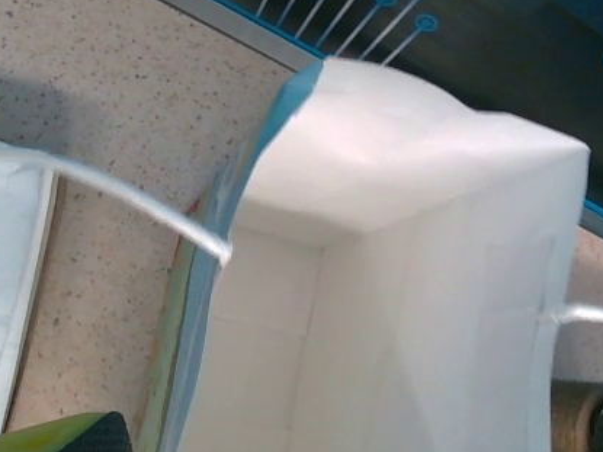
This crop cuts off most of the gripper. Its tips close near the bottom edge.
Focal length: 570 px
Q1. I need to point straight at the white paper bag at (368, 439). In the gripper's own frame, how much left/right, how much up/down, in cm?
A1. 0.4 cm to the right, then 16.4 cm down

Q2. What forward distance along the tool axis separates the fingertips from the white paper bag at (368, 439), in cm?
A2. 15.4 cm

